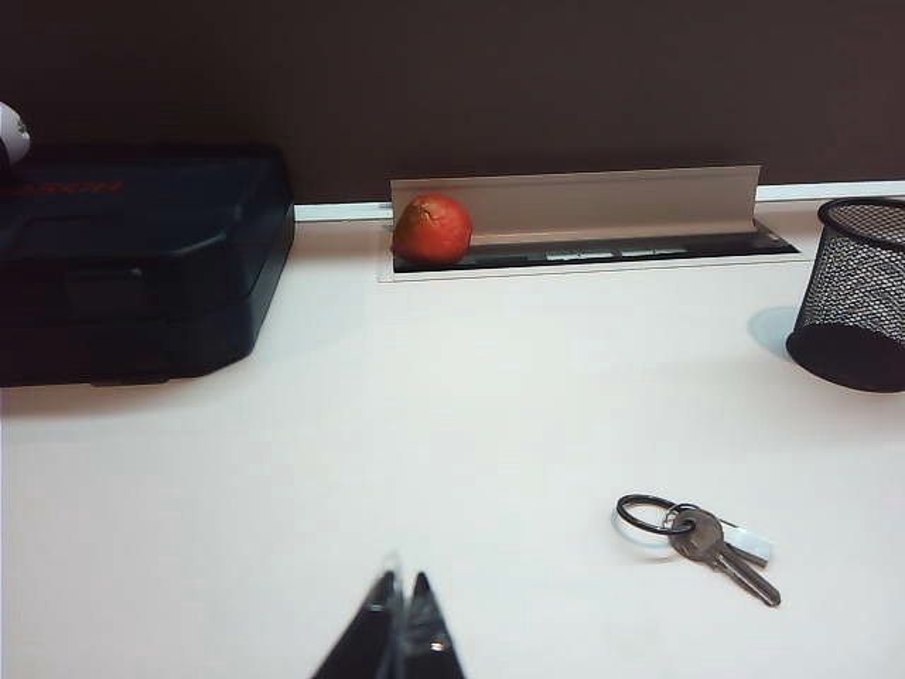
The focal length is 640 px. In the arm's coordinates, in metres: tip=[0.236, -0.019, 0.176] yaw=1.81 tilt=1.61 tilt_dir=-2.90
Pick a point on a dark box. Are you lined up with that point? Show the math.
Dark box: pixel (135, 262)
Where the gripper would land if lowered straight down: below the picture
Gap right in the picture ≈ -0.191 m
Gap up in the picture ≈ 0.293 m
Picture right, in the arm's axes = (cos(yaw), sin(yaw)) = (cos(1.81), sin(1.81)) = (-0.237, 0.972)
Picture up, in the arm's axes = (-sin(yaw), cos(yaw)) = (-0.972, -0.237)
Move = gap right × picture right + gap up × picture up = -0.191 × (-0.237, 0.972) + 0.293 × (-0.972, -0.237) = (-0.240, -0.255) m
New position = tip + move = (0.236, -0.019) + (-0.240, -0.255) = (-0.004, -0.274) m
Distance to move = √((-0.240)² + (-0.255)²) = 0.350 m
Lined up (within 0.02 m)? 0.350 ≥ 0.02, so no
